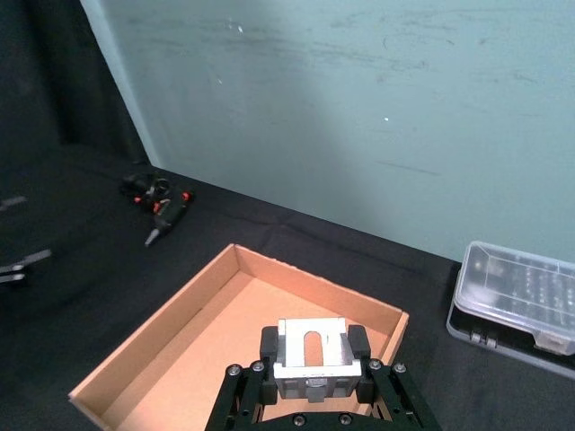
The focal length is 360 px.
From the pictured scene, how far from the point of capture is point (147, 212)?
52.4 centimetres

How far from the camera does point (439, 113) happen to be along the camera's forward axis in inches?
22.81

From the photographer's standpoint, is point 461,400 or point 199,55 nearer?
point 461,400

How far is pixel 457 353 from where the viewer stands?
31.9cm

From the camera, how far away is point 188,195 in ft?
1.748

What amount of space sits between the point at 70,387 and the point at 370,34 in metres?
0.617

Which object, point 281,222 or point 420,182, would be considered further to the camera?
point 420,182

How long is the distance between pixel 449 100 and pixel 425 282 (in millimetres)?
328

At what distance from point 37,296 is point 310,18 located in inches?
23.16

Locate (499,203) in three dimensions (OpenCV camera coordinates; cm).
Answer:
(36.6, -2.2, 60.6)

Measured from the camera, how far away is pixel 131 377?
31.4 cm

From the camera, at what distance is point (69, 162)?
2.195 feet

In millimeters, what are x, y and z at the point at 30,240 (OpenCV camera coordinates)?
(-359, 33, 489)

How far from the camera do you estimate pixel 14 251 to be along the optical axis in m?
0.472

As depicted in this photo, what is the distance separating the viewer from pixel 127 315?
379mm

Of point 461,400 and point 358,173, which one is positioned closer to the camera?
point 461,400

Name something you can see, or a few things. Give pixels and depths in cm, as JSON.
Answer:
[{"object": "open box", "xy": [319, 281], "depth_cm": 35.0}]

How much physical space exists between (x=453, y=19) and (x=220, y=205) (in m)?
0.428
